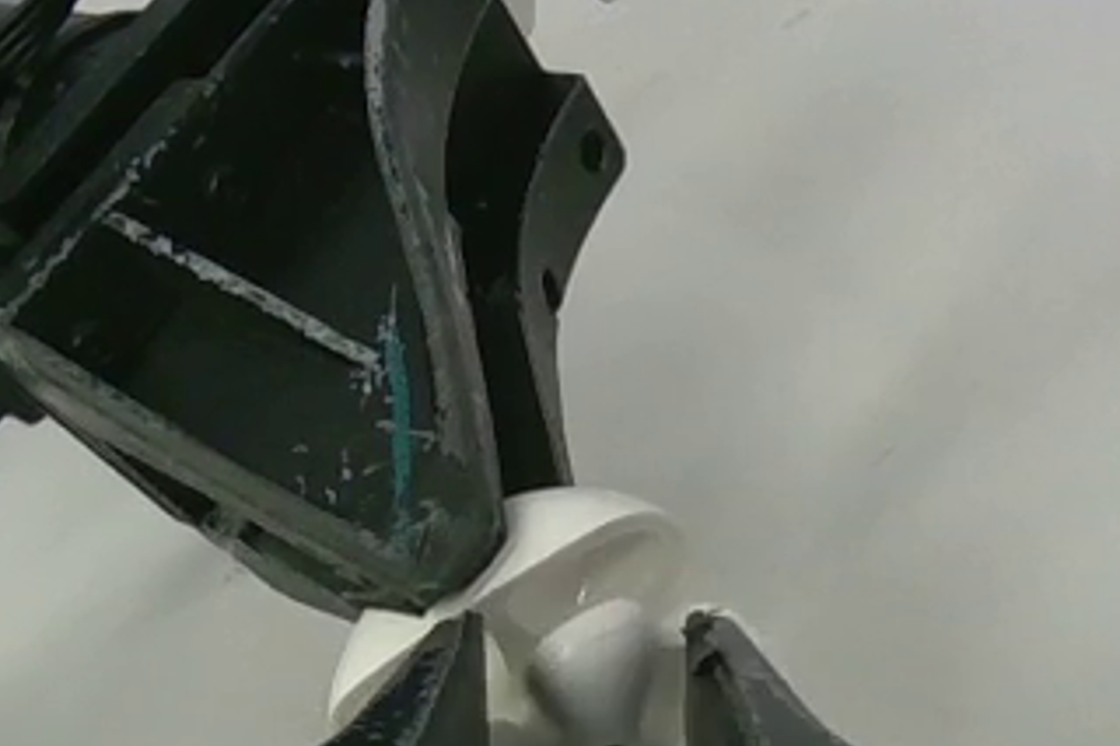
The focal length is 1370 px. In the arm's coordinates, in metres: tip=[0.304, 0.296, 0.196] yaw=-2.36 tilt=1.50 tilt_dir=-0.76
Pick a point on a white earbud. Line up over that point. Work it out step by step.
White earbud: at (600, 688)
Where the gripper would land: (588, 642)
Error right in the image ≈ 0.002 m
Error up in the image ≈ -0.006 m
Image right, in the arm's axes = (cos(yaw), sin(yaw)) = (cos(-2.36), sin(-2.36)) = (-0.710, -0.704)
Image up, in the arm's axes = (-sin(yaw), cos(yaw)) = (0.704, -0.710)
Move = error right × image right + error up × image up = 0.002 × (-0.710, -0.704) + (-0.006) × (0.704, -0.710) = (-0.006, 0.003) m
New position = tip + move = (0.304, 0.296) + (-0.006, 0.003) = (0.298, 0.299) m
Distance to move = √((-0.006)² + 0.003²) = 0.007 m
Lined up before moving (within 0.02 m)? 0.007 < 0.02, so yes
